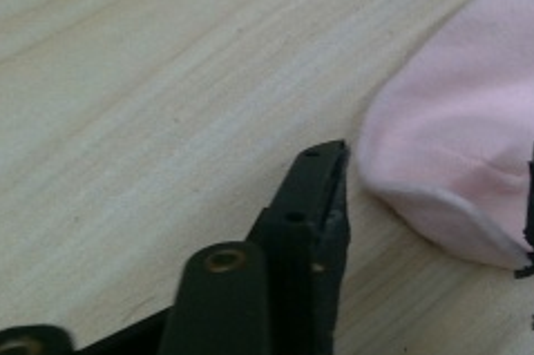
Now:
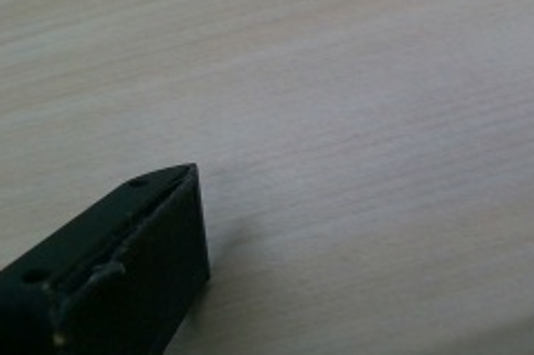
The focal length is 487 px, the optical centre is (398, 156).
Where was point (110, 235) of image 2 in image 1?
on the gripper
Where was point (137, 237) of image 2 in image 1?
on the gripper
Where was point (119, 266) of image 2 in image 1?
on the gripper
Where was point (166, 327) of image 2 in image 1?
on the gripper
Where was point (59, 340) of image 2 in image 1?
on the gripper
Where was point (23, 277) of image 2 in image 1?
on the gripper
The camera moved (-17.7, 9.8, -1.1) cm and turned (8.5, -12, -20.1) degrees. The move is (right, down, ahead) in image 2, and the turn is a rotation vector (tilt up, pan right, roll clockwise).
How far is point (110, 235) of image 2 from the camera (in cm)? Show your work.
Match in image 1: it moves with the camera, so can't triangulate
Depth by eye ≈ 6.7 cm
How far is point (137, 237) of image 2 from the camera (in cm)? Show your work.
Match in image 1: it moves with the camera, so can't triangulate
Depth by eye ≈ 7.0 cm
